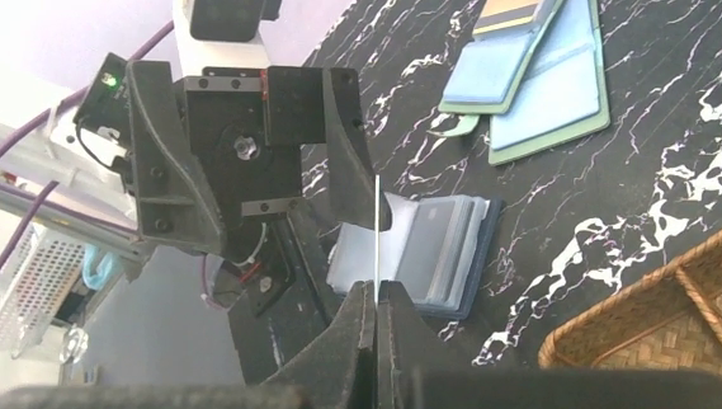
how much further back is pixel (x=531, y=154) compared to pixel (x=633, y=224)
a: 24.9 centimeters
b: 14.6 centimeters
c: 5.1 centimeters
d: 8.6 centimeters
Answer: d
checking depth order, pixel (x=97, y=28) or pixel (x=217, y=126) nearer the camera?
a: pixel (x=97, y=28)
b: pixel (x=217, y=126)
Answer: b
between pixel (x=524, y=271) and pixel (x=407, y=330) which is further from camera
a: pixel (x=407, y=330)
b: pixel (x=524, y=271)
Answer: b
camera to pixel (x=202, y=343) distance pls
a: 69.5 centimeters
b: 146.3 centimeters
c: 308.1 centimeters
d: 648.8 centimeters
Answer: a
